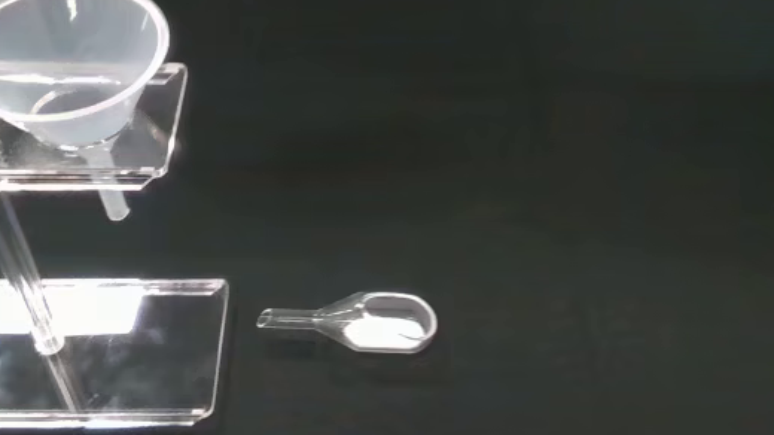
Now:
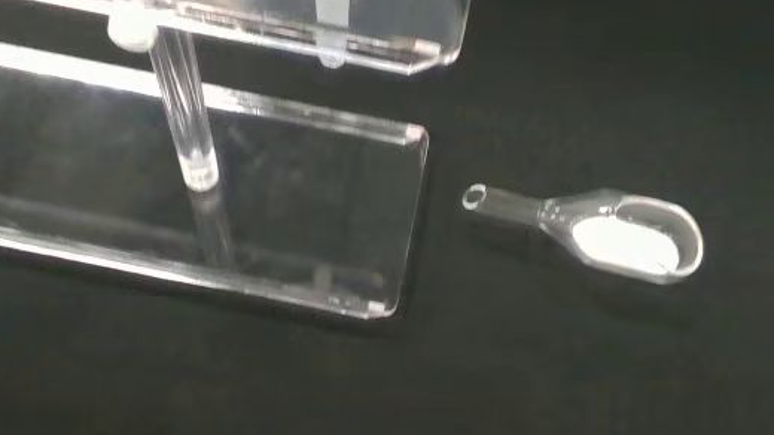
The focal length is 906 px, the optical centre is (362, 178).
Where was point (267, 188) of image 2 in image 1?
[105, 344]
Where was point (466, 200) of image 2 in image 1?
[259, 322]
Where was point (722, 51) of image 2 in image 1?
[441, 192]
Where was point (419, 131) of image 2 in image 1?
[221, 282]
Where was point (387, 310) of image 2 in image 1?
[206, 412]
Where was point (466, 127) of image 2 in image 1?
[258, 274]
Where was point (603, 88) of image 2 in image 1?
[358, 230]
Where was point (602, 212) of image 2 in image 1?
[357, 308]
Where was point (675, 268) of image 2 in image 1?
[420, 341]
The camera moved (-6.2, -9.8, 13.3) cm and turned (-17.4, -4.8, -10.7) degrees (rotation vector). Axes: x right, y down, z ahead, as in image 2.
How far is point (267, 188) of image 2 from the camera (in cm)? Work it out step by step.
Same point in image 1: (105, 344)
Lens distortion: small
Corrected for the turn = (105, 344) rotated by (17.4, 4.8, 10.7) degrees = (186, 25)
Shift in y = 25 - 188 = -163 px
Pixels from centre = 25 - 178 = -153 px
Depth = (focal length * move down - pixels from centre * move ahead) / shift = (906 * (-9.8) - (-153) * 13.3) / (-163) = (-8878.8 - (-2034.9)) / (-163) = -6843.9 / (-163) = 42.0 cm
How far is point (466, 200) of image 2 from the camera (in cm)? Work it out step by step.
Same point in image 1: (259, 322)
Lens distortion: small
Corrected for the turn = (259, 322) rotated by (17.4, 4.8, 10.7) degrees = (336, 32)
Shift in y = 32 - 200 = -168 px
Pixels from centre = 32 - 178 = -146 px
Depth = (focal length * move down - pixels from centre * move ahead) / shift = (906 * (-9.8) - (-146) * 13.3) / (-168) = (-8878.8 - (-1941.8)) / (-168) = -6937 / (-168) = 41.3 cm
